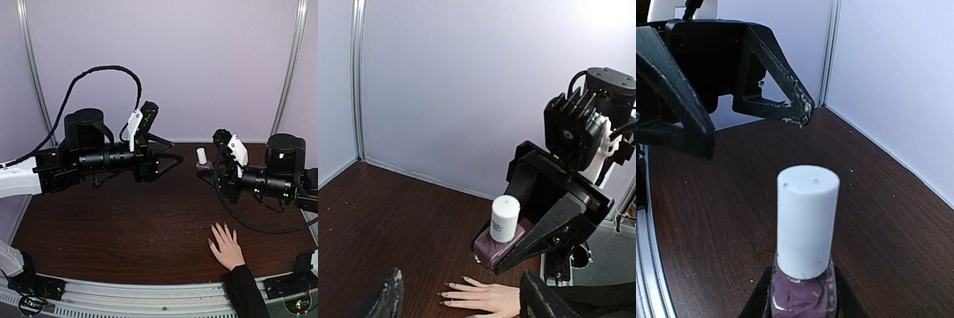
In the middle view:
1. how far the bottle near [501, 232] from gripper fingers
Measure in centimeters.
4.7cm
